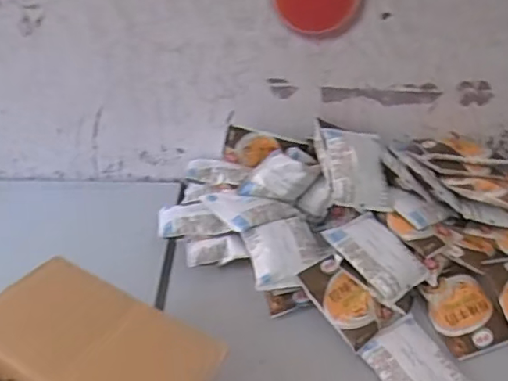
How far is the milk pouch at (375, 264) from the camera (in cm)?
78.6
